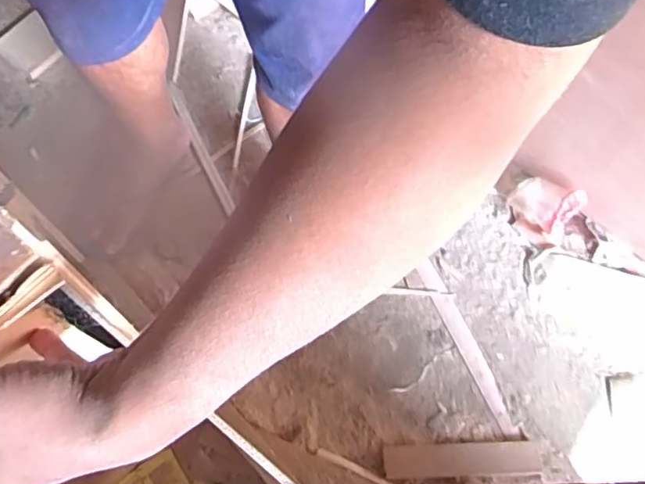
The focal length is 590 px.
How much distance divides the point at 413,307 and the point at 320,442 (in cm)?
24.7

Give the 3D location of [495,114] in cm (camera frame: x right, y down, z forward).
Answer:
(5.6, -4.1, 19.3)

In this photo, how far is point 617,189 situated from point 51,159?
0.90 metres

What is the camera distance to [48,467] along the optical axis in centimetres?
28.0

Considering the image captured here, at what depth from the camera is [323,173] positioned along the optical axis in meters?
0.21

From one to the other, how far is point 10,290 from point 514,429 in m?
0.73

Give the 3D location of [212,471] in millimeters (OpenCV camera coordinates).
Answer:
(-149, 311, 787)

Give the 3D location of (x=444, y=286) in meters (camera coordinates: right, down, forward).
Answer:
(0.190, 0.070, 0.922)

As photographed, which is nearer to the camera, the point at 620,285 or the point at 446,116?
the point at 446,116

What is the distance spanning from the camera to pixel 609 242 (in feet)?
3.08

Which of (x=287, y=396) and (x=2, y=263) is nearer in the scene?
(x=2, y=263)

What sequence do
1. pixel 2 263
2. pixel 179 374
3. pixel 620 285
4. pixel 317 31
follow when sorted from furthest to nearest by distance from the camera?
pixel 620 285, pixel 317 31, pixel 2 263, pixel 179 374

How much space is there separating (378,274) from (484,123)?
0.07m

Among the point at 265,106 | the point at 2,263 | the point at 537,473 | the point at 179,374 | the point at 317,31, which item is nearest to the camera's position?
the point at 179,374

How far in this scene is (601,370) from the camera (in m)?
0.88

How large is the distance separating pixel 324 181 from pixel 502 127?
0.06 m

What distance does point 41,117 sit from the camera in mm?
1006

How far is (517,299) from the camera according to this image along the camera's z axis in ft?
3.00

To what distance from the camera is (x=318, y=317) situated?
0.24 meters

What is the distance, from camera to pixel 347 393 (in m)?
0.86

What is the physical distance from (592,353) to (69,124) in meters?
0.92

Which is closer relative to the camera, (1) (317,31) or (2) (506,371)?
(1) (317,31)

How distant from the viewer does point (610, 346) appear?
2.920ft
